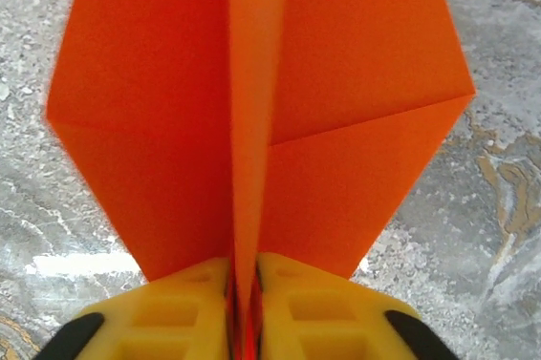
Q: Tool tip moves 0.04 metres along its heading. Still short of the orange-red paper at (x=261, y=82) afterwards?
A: No.
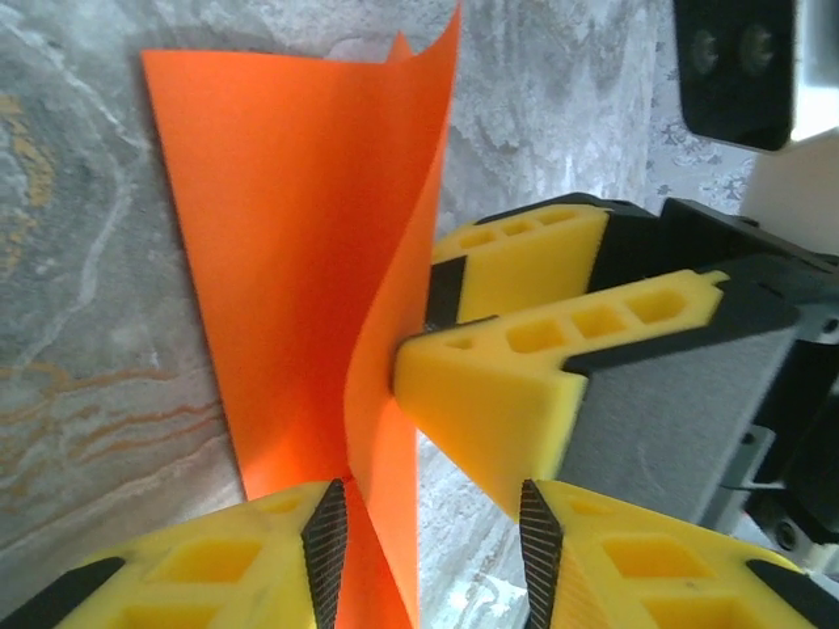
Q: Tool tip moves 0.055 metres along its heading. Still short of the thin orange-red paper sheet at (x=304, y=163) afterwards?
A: No.
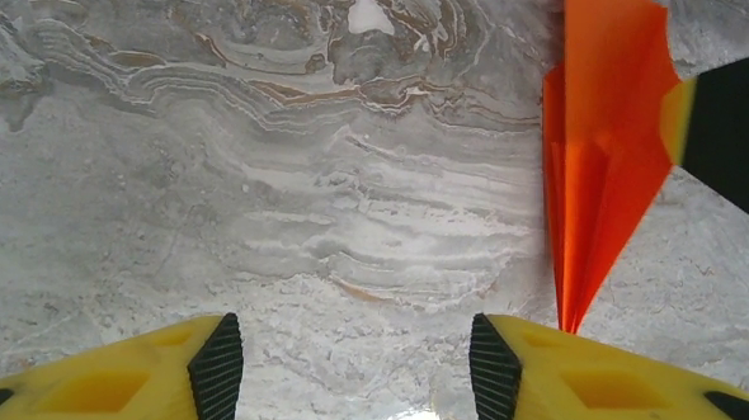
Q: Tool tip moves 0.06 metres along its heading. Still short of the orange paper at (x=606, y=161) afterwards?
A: Yes.
